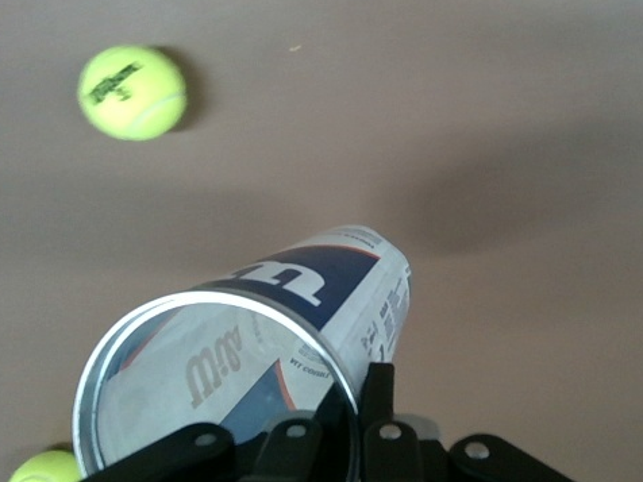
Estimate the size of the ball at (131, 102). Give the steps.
Real size ≈ 6.7 cm
Edges: (131, 46), (131, 139)
Size in the image = 139 − 46 = 93 px
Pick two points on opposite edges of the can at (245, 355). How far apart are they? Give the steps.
Real size ≈ 7.5 cm
Edges: (113, 326), (362, 382)
Size in the image = √((362 − 113)² + (382 − 326)²) = 255 px
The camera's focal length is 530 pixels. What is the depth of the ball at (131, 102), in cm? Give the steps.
Depth = focal length × real size / size in the image = 530 × 6.7 / 93 = 38.2 cm
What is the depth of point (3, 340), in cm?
49.9
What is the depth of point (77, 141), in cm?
43.4
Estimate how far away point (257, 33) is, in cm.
41.0
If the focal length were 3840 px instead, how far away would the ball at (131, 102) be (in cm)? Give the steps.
Depth = focal length × real size / size in the image = 3840 × 6.7 / 93 = 276.6 cm
